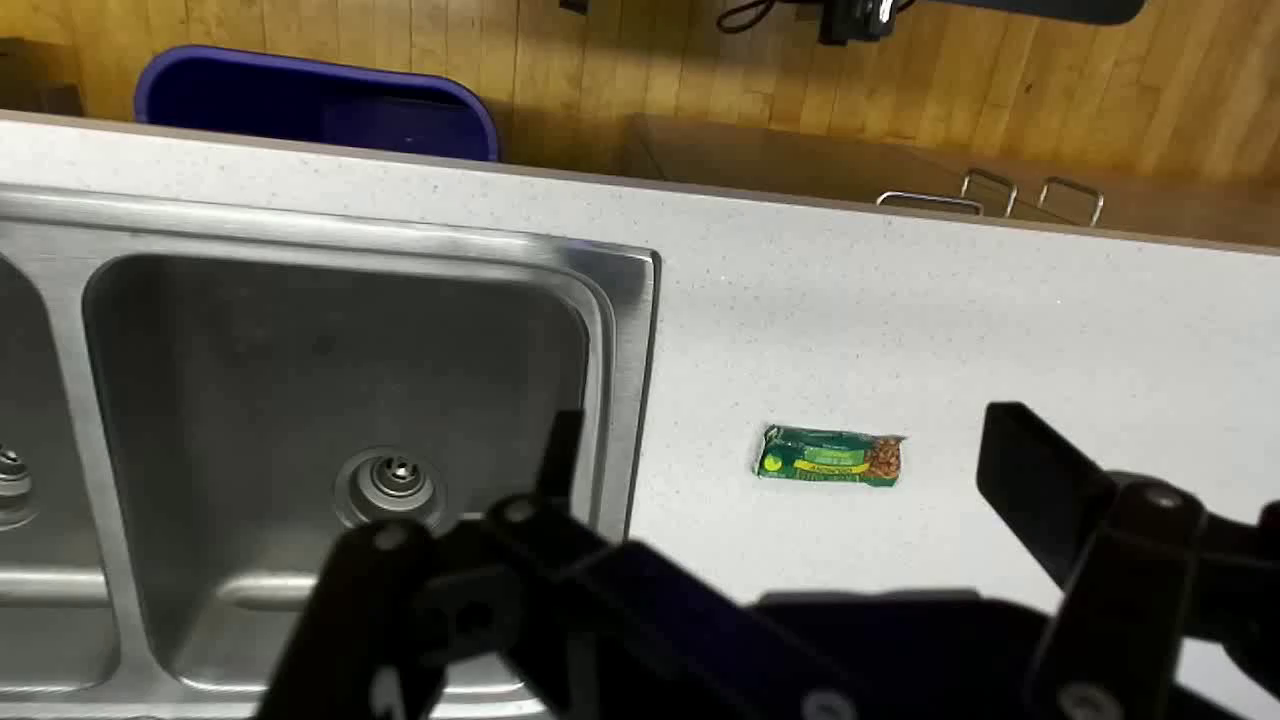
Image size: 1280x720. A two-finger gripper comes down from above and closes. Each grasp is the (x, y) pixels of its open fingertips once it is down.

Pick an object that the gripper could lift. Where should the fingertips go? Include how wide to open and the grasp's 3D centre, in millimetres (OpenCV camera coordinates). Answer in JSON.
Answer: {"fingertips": [[818, 485], [842, 418]], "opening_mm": 67, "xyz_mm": [156, 86, 620]}

